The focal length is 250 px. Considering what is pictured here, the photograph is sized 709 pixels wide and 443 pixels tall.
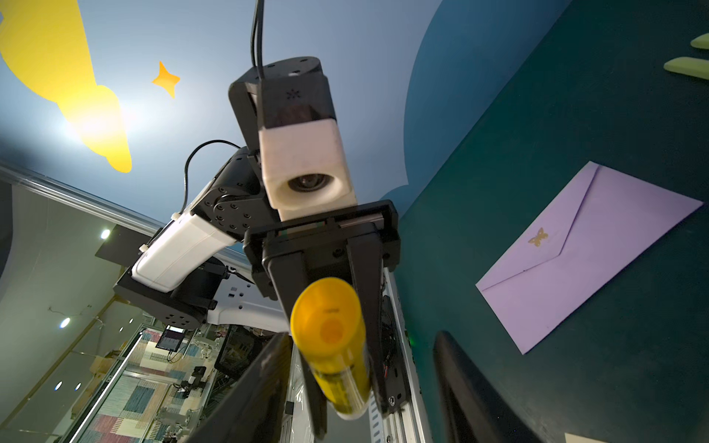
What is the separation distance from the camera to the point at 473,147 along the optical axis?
54.6 centimetres

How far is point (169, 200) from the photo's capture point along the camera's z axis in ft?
2.04

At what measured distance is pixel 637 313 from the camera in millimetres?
236

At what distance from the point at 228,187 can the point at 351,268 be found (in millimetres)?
154

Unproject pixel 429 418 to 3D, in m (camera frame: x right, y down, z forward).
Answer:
(0.024, 0.063, 0.079)

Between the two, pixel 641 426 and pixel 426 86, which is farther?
pixel 426 86

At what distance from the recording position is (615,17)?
38.1 cm

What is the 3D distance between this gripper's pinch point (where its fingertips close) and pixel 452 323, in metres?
0.37

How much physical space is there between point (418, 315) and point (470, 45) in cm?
51.5

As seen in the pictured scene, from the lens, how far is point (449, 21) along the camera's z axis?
48.3cm

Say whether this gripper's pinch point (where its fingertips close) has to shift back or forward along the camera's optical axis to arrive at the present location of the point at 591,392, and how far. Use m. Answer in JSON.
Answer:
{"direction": "forward", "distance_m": 0.146}

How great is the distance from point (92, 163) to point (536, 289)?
89.3 centimetres

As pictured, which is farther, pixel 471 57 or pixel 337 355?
pixel 471 57

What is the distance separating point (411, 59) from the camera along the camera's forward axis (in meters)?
0.51

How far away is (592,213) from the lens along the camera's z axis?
0.984ft

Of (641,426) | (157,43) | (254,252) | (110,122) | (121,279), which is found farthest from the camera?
(110,122)

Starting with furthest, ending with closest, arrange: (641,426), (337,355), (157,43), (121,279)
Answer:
(157,43) > (121,279) > (641,426) > (337,355)

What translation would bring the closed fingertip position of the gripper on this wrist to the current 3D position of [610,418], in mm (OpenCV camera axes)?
(225, 128, 129)

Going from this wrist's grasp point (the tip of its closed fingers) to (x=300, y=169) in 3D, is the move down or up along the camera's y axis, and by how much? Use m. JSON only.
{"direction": "up", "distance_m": 0.064}

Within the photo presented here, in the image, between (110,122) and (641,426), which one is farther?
(110,122)

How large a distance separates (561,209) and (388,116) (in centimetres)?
36.5

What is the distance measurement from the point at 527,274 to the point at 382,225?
28.9cm

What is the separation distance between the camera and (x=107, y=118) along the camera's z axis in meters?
0.52

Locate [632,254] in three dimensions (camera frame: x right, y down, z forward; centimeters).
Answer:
(28.6, 4.6, 25.5)

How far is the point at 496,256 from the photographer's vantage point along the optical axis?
38.7 cm

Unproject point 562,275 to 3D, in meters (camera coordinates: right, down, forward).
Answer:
(0.252, 0.078, 0.300)

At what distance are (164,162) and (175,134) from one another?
0.08 m
